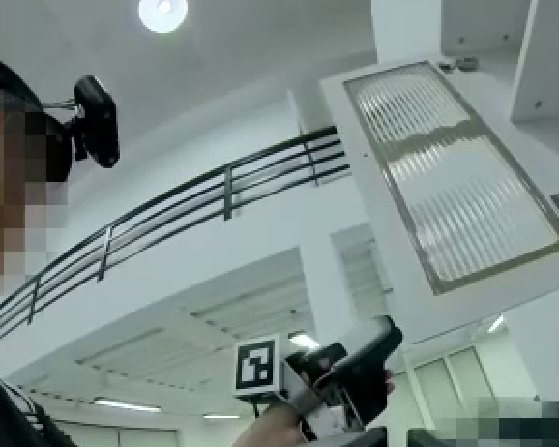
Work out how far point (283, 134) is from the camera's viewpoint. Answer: 12.2 feet
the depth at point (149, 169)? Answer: 14.4 feet
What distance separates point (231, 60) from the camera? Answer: 12.5 feet
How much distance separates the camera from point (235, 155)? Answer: 12.4 feet
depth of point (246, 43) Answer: 12.1 feet
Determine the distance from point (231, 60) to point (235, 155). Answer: 4.1 feet
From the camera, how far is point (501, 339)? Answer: 12.6 feet
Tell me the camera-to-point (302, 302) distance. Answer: 10.2 feet
